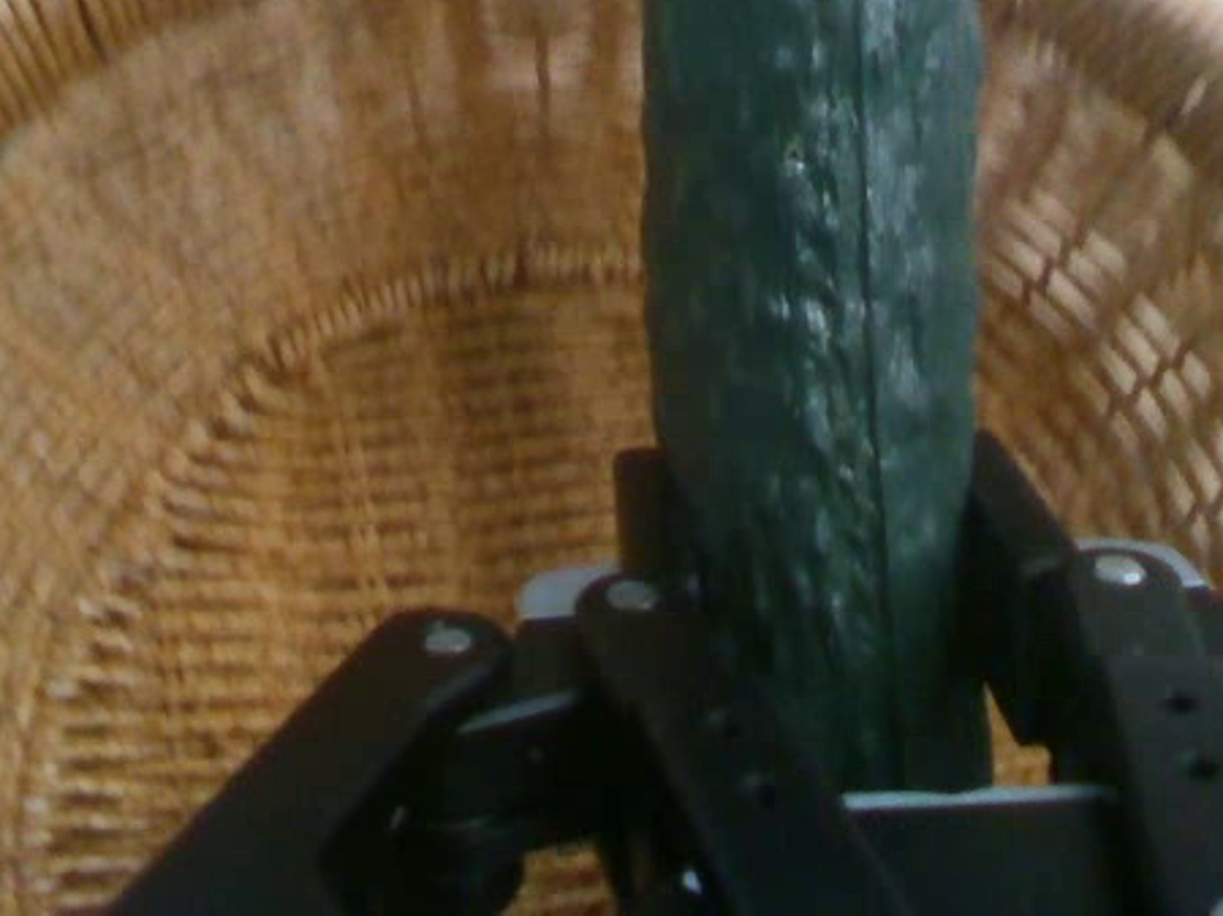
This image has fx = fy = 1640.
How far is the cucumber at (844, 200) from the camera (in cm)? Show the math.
Real size ≈ 3.0 cm
Endpoints: (645, 202), (971, 200)
Size in the image = sqrt((971 - 645)^2 + (202 - 200)^2) = 326 px
Depth = focal length * real size / size in the image = 1640 * 3.0 / 326 = 15.1 cm
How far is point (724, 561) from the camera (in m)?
0.153
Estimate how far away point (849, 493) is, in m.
0.148
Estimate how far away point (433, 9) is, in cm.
26.7
